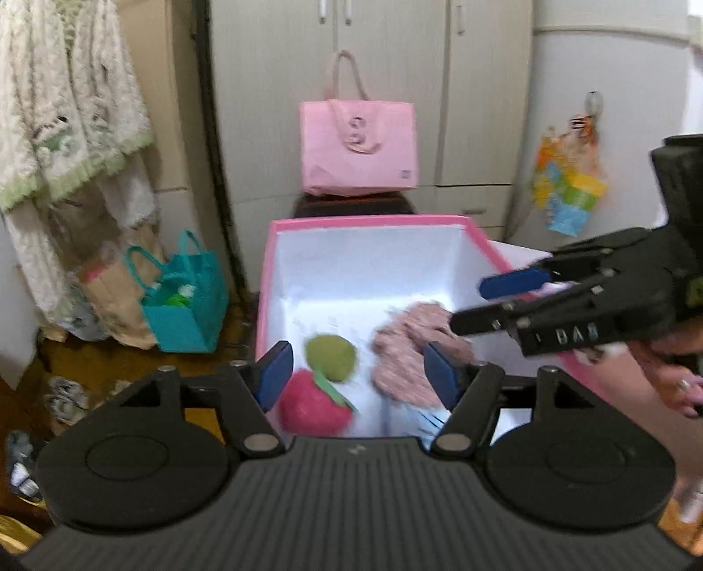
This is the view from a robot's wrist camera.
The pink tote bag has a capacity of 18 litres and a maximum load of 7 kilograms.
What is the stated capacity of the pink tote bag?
18 litres
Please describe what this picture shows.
A gripper faces an open box with a pink rim that holds several soft items, in a room with pale cabinets, bags and hanging garments, while another black gripper is held at the right.
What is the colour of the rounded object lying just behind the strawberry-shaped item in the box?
Olive green
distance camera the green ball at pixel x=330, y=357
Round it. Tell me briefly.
Somewhere near 0.28 m.
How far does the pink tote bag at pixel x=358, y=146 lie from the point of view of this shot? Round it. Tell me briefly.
About 0.85 m from the camera.
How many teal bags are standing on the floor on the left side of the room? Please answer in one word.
One
